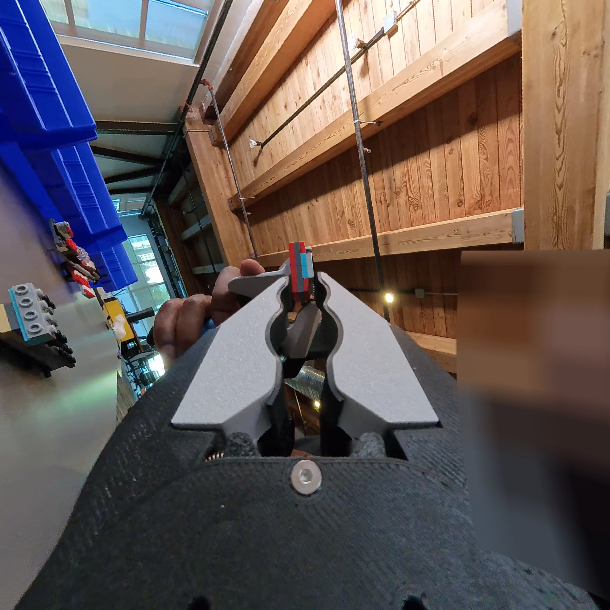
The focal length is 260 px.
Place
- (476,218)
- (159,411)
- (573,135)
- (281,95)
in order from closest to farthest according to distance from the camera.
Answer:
(159,411)
(573,135)
(476,218)
(281,95)

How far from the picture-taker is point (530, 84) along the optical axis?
50.27 inches

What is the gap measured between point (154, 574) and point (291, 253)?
126 millimetres

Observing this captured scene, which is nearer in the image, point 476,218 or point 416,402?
point 416,402

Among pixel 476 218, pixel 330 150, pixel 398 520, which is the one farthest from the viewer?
pixel 330 150

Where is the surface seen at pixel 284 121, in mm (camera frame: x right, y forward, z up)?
(-295, 3631, 2608)

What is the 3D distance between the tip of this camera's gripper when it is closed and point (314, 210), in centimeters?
385.3

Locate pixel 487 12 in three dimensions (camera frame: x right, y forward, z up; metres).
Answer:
(1.102, 1.546, 1.764)

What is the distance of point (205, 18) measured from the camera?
10.241 ft

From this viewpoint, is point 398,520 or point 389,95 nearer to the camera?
point 398,520

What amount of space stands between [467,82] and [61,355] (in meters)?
2.887

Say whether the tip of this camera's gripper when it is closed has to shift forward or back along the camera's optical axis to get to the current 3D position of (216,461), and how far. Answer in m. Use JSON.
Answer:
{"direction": "back", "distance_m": 0.099}

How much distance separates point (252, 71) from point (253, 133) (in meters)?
0.950

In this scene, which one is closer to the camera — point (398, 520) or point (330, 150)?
point (398, 520)

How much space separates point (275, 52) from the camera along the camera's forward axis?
2.966 m

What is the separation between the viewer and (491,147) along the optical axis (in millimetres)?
1985

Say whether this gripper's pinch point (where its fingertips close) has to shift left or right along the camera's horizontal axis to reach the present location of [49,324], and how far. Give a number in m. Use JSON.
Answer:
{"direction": "left", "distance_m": 0.141}

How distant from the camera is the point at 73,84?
0.317 metres

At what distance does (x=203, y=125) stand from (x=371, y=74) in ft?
11.671

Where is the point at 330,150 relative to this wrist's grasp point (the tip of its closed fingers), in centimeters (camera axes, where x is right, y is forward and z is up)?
(28.5, 273.4, 172.3)

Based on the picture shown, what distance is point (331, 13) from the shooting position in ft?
8.511

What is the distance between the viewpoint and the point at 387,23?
2.162 meters

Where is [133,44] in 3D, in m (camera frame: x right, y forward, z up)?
(-2.169, 3.239, 3.295)

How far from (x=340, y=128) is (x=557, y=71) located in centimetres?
177.8

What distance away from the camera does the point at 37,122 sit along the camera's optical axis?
0.273m

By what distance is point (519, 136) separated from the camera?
184.3 centimetres

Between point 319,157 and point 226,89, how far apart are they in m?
2.415
